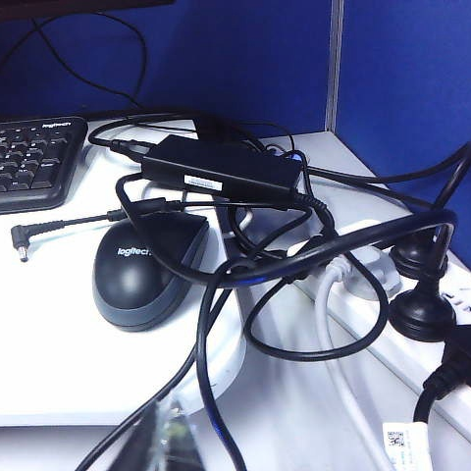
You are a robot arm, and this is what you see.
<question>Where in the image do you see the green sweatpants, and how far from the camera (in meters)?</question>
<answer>No green sweatpants in view, so I can't say.</answer>
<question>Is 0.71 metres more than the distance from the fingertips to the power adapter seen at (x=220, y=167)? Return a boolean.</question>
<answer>True</answer>
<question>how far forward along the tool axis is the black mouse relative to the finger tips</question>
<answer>0.133 metres.</answer>
